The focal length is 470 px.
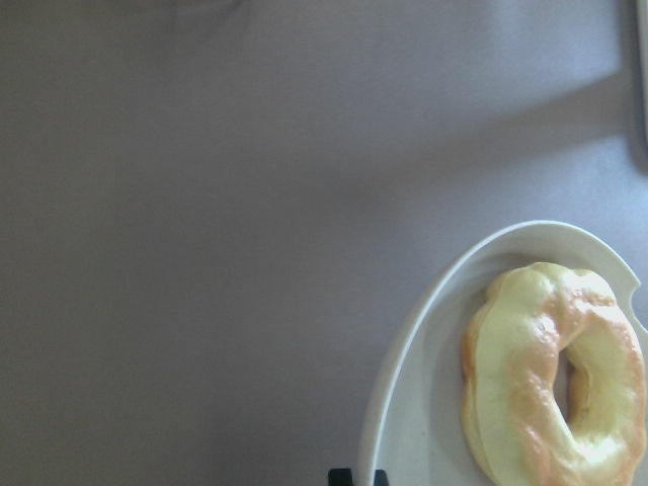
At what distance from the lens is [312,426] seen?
0.240 metres

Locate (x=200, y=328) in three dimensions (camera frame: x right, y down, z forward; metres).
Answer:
(-0.058, 0.039, 0.219)

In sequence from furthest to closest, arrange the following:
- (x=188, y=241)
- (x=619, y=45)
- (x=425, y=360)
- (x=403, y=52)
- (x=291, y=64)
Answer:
(x=619, y=45), (x=403, y=52), (x=291, y=64), (x=188, y=241), (x=425, y=360)

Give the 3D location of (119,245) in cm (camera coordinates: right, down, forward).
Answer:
(-9.0, 0.0, 20.7)

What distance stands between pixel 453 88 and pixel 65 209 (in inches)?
9.71

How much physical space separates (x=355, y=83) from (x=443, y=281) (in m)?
0.158

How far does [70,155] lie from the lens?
0.663 feet

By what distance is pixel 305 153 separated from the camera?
0.258 meters

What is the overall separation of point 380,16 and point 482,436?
0.249 meters

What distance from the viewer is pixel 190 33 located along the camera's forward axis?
235 millimetres

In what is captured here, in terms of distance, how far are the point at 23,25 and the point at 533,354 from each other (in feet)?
0.799

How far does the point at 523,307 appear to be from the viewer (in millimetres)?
171

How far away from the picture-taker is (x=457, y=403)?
0.169 metres

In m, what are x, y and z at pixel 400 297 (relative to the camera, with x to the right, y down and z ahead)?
(0.045, 0.030, 0.276)

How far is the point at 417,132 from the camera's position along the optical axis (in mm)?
298

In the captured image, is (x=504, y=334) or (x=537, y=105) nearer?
(x=504, y=334)

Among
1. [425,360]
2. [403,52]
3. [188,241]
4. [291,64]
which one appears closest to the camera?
[425,360]

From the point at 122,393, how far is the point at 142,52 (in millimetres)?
156

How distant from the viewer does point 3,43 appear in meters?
0.195

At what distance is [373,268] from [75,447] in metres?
0.166

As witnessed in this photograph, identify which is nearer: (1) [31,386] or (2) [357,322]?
(1) [31,386]

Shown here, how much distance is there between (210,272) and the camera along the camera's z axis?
0.225 metres

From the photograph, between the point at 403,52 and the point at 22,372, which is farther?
the point at 403,52
